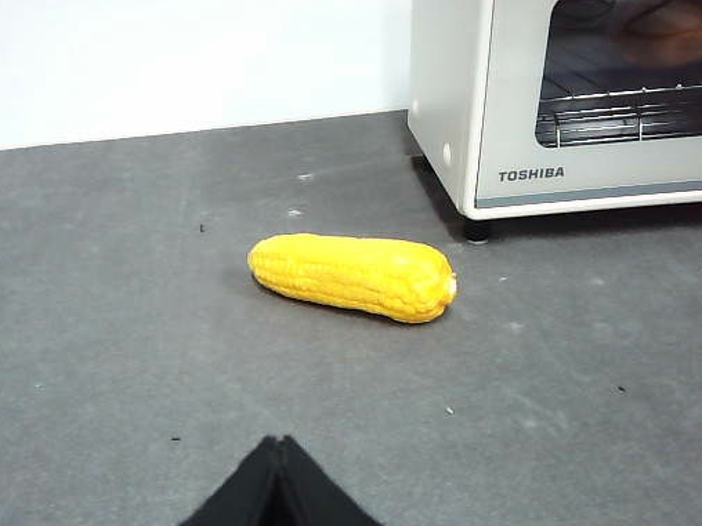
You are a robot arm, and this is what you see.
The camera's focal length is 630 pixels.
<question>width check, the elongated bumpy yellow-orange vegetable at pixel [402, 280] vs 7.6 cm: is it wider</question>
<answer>No.</answer>
